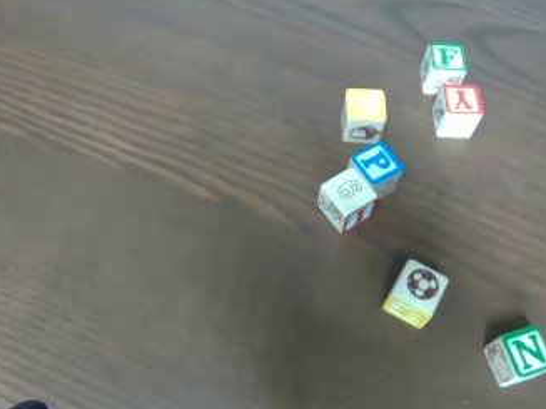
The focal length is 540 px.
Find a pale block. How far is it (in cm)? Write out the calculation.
Location: (421, 284)
Endpoints: (403, 319), (429, 268)
Span in the image = √((429 - 403)² + (319 - 268)²) = 57 px
Physical span ≈ 3.8 cm
Distance = focal length · physical span / span in the image = 540 · 3.8 / 57 = 36.0 cm
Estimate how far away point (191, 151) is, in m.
0.422
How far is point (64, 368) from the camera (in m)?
0.343
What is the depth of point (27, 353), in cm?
34.5
